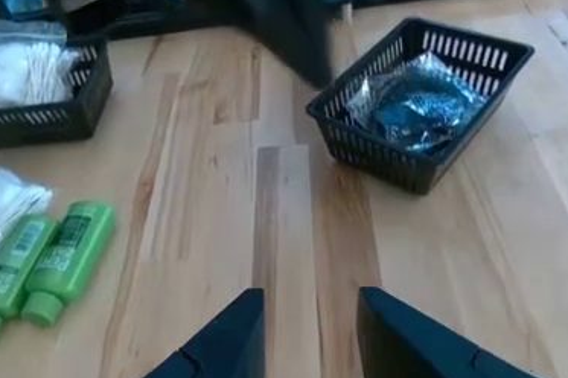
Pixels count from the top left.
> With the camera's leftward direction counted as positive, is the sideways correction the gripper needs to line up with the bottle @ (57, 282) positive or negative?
positive
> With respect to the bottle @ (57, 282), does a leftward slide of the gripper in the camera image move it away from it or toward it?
toward it
